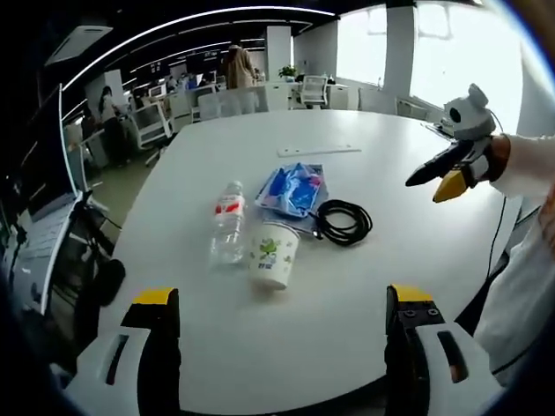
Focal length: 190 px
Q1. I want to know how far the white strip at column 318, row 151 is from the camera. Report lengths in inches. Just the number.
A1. 22.5

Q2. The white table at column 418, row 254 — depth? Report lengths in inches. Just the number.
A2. 10.6

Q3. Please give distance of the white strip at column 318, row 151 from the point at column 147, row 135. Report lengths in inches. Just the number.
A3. 96.2

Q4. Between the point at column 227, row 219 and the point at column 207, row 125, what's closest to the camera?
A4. point at column 227, row 219

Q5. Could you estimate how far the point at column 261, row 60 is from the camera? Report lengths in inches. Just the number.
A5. 174.7

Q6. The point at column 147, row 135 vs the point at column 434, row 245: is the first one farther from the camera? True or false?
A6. True.

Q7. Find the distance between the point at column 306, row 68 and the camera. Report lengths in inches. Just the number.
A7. 178.6

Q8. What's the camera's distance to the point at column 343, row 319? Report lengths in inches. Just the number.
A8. 8.3

